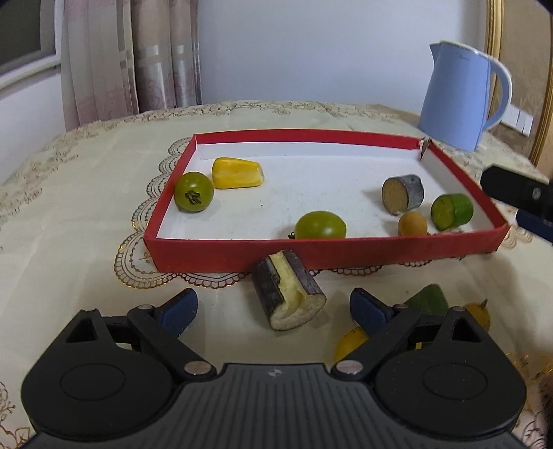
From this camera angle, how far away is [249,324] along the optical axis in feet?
0.480

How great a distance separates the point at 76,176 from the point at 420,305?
417 mm

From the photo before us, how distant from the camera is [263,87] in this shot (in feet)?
3.492

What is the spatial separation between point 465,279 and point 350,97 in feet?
3.438

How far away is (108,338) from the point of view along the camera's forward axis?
0.067 meters

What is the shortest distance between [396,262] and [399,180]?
0.080 meters

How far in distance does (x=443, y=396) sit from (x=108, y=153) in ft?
1.483

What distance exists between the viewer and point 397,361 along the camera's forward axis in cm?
5.8

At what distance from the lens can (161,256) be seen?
0.520 ft

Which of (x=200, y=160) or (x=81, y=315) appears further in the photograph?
(x=200, y=160)

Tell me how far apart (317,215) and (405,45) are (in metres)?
1.086

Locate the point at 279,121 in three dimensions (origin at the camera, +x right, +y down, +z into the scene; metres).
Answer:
(0.007, -0.191, 0.426)

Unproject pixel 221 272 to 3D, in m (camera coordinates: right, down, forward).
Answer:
(-0.037, 0.029, 0.174)

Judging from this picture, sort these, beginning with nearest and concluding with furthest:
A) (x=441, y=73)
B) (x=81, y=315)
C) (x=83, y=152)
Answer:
1. (x=81, y=315)
2. (x=83, y=152)
3. (x=441, y=73)

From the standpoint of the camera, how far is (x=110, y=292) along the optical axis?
0.506ft

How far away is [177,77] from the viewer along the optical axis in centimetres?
87.2

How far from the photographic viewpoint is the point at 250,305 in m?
0.157

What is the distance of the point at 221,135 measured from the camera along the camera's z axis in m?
0.290

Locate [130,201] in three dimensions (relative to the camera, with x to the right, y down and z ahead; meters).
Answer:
(-0.150, -0.030, 0.238)

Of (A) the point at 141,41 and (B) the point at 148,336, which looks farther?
(A) the point at 141,41

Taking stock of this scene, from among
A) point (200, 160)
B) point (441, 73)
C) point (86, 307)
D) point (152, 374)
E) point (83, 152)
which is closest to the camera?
point (152, 374)

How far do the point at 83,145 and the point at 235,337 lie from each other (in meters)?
0.471

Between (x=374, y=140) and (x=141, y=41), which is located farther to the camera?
(x=141, y=41)
